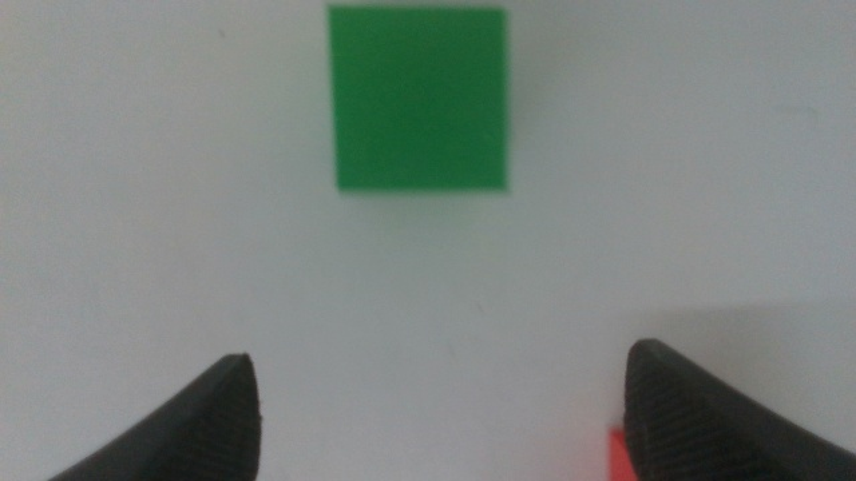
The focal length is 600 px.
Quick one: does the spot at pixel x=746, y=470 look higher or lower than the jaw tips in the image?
lower
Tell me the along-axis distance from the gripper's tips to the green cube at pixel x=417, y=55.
10.0 cm
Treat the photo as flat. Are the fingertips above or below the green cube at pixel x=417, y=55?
below
